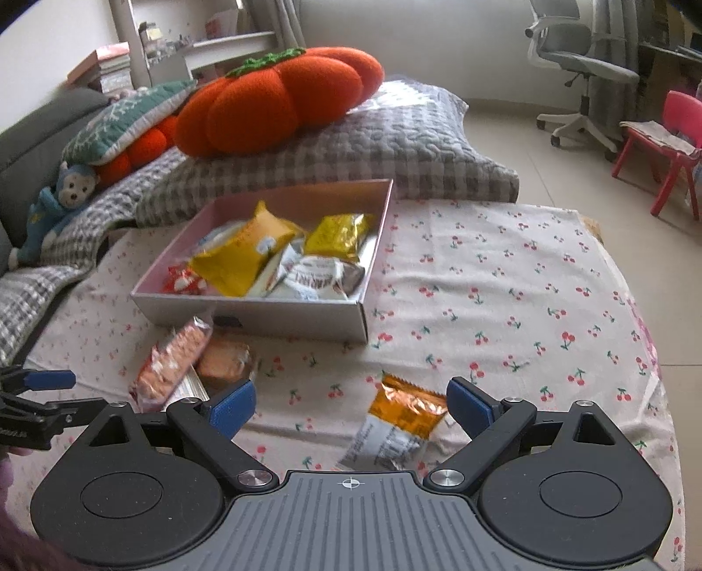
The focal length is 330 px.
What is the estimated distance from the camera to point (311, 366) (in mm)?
250

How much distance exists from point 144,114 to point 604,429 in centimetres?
93.2

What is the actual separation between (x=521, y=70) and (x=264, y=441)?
236.4 cm

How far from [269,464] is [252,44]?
203.6 centimetres

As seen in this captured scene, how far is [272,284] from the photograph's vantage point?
26.8cm

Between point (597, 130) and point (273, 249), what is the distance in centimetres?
177.1

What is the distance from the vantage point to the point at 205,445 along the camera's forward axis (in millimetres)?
67

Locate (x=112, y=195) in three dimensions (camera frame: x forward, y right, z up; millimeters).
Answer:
(548, -526, 236)

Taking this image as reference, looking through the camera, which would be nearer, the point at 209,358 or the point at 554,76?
the point at 209,358

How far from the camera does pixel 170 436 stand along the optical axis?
3.08 inches

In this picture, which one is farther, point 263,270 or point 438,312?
point 263,270

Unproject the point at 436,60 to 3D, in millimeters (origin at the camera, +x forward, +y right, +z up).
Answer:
(1621, 538, 1545)

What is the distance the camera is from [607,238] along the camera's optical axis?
77.4 centimetres

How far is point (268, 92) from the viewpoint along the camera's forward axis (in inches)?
14.43

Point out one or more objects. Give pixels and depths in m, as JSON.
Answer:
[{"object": "box", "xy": [281, 316], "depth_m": 0.253}, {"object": "cherry cloth", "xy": [505, 281], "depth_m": 0.278}]

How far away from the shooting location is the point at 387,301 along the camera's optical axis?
288 mm

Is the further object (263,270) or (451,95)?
(451,95)

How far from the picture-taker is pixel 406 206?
393mm
